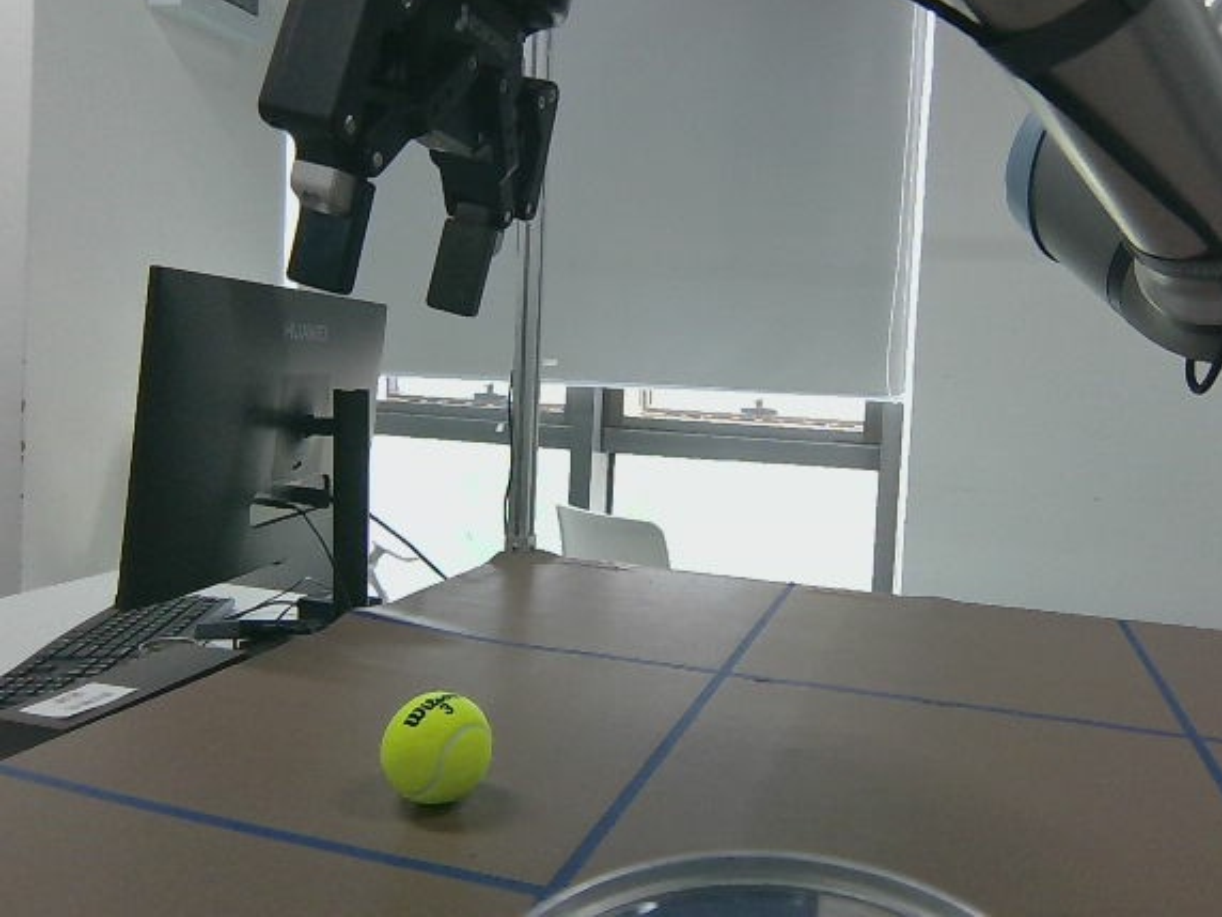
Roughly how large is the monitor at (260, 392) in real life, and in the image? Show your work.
Actual size ≈ 31.7 cm
Endpoints: (241, 580), (272, 286)
Size in the image = √((272 - 241)² + (580 - 286)²) = 296 px
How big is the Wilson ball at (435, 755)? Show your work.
Actual size ≈ 6.6 cm
Endpoints: (435, 691), (435, 802)
Size in the image = 802 - 691 = 111 px
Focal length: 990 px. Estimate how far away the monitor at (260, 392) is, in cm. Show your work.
Depth = focal length × actual size / size in the image = 990 × 31.7 / 296 = 106.0 cm
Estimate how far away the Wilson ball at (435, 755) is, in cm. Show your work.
Depth = focal length × actual size / size in the image = 990 × 6.6 / 111 = 58.9 cm
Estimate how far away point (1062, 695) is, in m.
0.90
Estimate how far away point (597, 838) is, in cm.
59.5
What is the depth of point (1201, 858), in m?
0.61
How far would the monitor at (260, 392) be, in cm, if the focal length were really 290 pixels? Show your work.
Depth = focal length × actual size / size in the image = 290 × 31.7 / 296 = 31.1 cm
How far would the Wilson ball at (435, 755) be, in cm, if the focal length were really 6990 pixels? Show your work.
Depth = focal length × actual size / size in the image = 6990 × 6.6 / 111 = 415.6 cm
